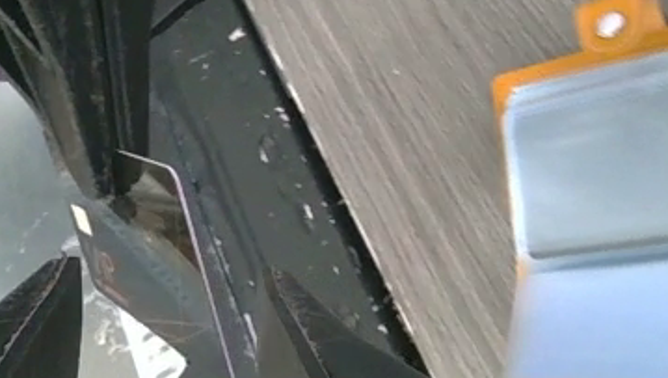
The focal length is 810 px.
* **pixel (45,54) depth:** 16 cm
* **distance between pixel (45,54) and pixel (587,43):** 20 cm
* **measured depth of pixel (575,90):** 31 cm
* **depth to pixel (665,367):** 25 cm
